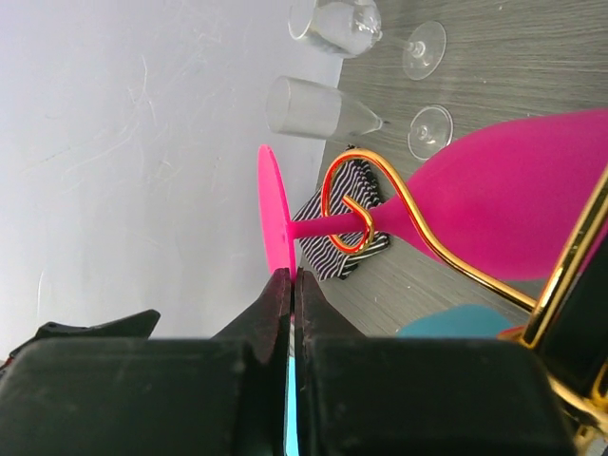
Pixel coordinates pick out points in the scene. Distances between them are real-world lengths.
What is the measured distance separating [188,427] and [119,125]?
0.617 meters

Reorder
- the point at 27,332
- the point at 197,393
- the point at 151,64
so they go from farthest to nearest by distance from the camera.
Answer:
the point at 27,332 → the point at 151,64 → the point at 197,393

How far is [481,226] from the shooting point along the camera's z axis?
0.159 metres

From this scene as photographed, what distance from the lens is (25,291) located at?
0.593 meters

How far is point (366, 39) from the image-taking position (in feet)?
1.312

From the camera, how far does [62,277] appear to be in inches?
24.06

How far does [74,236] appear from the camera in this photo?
1.951ft

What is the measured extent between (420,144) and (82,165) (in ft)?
1.604

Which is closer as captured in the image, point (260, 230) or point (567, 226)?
point (567, 226)

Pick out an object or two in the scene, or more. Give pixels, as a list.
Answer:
- gold hook [348,215]

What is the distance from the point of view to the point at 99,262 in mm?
629

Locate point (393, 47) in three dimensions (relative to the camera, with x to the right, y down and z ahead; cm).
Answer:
(13.1, -25.5, 51.2)

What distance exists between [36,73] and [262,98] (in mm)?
325

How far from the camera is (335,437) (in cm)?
3.0

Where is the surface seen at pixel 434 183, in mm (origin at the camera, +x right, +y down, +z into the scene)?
(61, -22, 167)

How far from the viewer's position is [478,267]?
0.544ft

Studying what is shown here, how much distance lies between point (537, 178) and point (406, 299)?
358 millimetres

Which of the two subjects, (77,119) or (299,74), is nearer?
(77,119)
